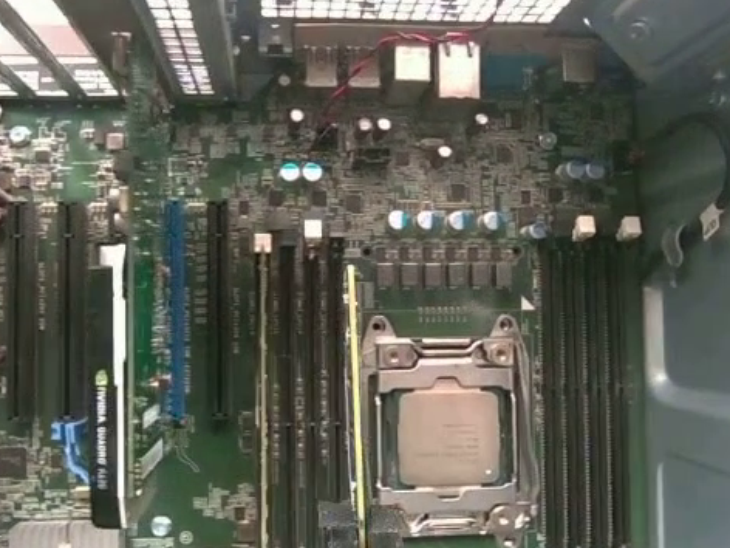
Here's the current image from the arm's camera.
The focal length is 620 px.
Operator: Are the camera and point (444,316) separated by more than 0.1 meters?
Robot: Yes
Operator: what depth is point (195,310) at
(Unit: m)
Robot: 0.254 meters
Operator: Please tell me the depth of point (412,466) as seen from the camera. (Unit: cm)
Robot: 25.6 centimeters
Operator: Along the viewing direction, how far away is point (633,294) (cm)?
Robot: 28.3 centimeters
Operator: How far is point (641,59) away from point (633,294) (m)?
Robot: 0.103 meters
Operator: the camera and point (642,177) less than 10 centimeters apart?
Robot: No
